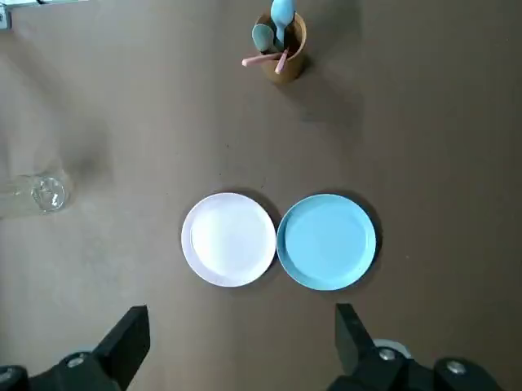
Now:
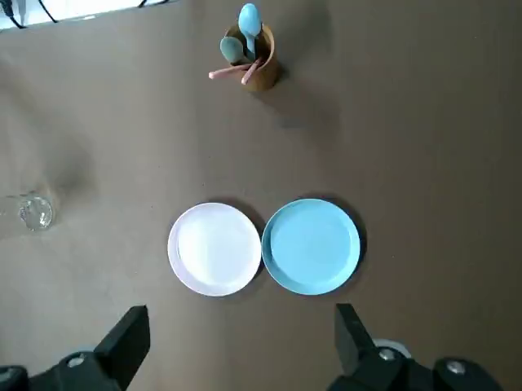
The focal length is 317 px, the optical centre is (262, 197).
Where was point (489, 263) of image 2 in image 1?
[504, 268]
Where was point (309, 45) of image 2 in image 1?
[337, 38]
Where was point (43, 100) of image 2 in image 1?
[61, 80]
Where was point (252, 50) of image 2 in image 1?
[281, 40]
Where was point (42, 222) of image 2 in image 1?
[54, 203]
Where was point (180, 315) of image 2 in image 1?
[190, 304]
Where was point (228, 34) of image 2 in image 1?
[260, 21]
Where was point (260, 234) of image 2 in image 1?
[276, 227]
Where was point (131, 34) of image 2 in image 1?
[155, 16]
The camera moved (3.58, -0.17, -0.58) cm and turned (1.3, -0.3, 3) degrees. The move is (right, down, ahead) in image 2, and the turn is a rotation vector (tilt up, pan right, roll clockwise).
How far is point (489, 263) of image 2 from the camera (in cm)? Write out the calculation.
Match in image 1: (504, 268)
Lens distortion: small
Corrected for the turn = (504, 268) rotated by (-1.3, 0.3, -3) degrees = (511, 263)
Disparity in x = 511 − 489 = 22 px
Pixels from centre = 511 − 262 = 249 px
Depth = (focal length × move right − pixels from centre × move ahead) ÷ disparity = (317 × 3.58 − 249 × (-0.58)) ÷ 22 = (1134.86 − (-144.42)) ÷ 22 = 1279.28 ÷ 22 = 58.1 cm
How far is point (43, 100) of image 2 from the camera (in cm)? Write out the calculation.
Match in image 1: (61, 80)
Lens distortion: small
Corrected for the turn = (61, 80) rotated by (-1.3, 0.3, -3) degrees = (59, 99)
Disparity in x = 59 − 43 = 16 px
Pixels from centre = 59 − 262 = -203 px
Depth = (focal length × move right − pixels from centre × move ahead) ÷ disparity = (317 × 3.58 − (-203) × (-0.58)) ÷ 16 = (1134.86 − 117.74) ÷ 16 = 1017.12 ÷ 16 = 63.6 cm
